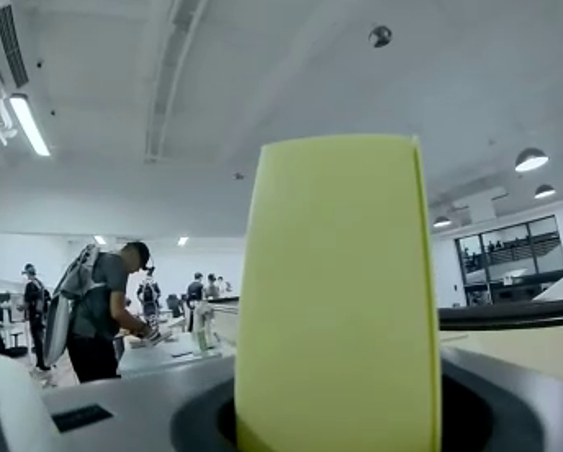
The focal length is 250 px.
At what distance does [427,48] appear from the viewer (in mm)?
2139

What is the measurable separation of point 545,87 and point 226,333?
516.5 centimetres

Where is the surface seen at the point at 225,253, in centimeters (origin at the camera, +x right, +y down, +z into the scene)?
(-157.8, 74.1, 711.9)

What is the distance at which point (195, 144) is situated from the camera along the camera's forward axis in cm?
432.7

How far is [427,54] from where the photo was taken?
7.303 ft

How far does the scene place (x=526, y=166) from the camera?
7.492 ft

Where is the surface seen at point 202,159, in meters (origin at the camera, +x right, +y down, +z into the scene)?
(-1.547, -1.239, 4.810)

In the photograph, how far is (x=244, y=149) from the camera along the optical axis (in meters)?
4.54

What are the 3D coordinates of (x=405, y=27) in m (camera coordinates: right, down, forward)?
(1.148, -2.146, 1.951)

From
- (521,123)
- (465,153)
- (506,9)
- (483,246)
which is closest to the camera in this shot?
(506,9)

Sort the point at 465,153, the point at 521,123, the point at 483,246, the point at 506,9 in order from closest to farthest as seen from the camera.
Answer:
the point at 506,9, the point at 521,123, the point at 465,153, the point at 483,246

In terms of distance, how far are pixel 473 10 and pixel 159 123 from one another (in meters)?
4.16

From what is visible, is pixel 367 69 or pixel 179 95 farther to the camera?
pixel 179 95

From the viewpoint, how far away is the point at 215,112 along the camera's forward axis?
3.51 metres

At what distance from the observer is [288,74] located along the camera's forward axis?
110.17 inches

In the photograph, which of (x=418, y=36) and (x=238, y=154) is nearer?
(x=418, y=36)

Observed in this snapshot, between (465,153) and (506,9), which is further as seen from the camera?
(465,153)

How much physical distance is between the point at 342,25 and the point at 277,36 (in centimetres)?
69.3

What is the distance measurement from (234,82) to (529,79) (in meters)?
4.09

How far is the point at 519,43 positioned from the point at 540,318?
353.7 cm

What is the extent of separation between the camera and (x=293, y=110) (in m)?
3.50

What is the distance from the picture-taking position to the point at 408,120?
344.0cm

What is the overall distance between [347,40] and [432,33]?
96.7 cm
